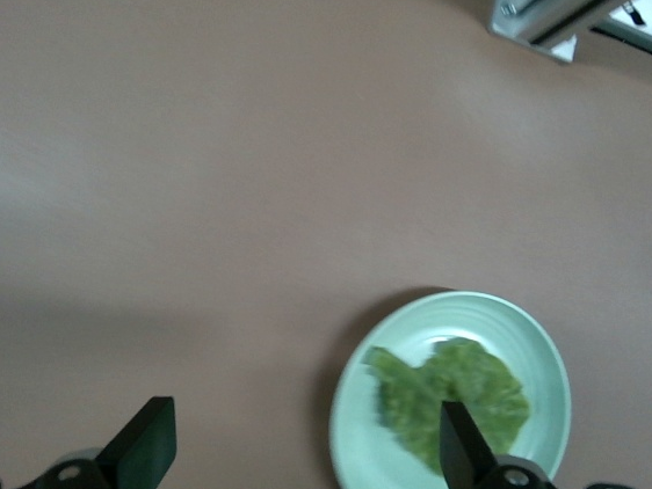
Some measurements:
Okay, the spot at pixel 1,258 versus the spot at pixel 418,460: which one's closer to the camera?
the spot at pixel 1,258
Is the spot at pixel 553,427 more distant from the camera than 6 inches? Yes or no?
yes
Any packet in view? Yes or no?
no
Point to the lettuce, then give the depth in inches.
454,387, 13.4 inches
